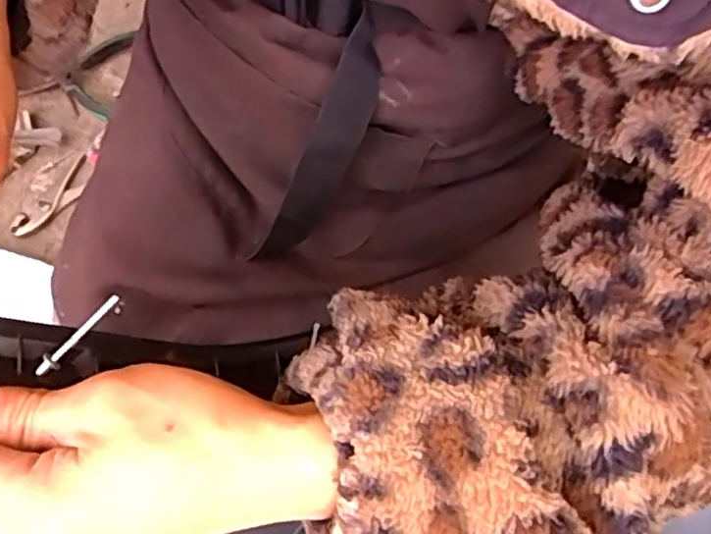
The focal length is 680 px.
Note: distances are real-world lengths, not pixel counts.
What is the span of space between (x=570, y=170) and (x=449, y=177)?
0.104 metres

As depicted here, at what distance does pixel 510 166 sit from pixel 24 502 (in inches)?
14.84

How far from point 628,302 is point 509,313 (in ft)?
0.137

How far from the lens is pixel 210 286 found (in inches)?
22.40

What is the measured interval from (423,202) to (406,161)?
0.149 ft

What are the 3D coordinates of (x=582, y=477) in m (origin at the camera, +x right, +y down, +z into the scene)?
(0.081, 0.076, 0.251)

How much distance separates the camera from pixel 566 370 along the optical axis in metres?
0.237

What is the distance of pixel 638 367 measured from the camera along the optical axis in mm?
230

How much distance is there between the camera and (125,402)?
216mm

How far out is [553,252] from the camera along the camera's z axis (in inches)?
10.83

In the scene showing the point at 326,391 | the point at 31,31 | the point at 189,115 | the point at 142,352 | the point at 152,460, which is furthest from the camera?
the point at 189,115

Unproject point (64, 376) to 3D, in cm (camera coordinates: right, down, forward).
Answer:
(-11.6, 4.4, 26.3)

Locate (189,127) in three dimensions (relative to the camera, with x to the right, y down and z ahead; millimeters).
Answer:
(-136, -115, 550)

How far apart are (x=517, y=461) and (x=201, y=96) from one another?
0.401 m

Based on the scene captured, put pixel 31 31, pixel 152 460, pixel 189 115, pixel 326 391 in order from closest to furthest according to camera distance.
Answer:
pixel 152 460 → pixel 326 391 → pixel 31 31 → pixel 189 115

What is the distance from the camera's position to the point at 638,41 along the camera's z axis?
0.670 ft

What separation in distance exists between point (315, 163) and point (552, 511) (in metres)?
0.279

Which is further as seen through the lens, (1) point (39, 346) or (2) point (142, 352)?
(2) point (142, 352)

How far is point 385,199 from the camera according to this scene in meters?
0.506

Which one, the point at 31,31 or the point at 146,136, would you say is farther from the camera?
the point at 146,136

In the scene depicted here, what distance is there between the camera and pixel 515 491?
21.7 centimetres

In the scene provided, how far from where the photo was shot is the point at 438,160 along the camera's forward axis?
0.457 m

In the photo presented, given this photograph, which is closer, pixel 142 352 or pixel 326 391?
pixel 326 391
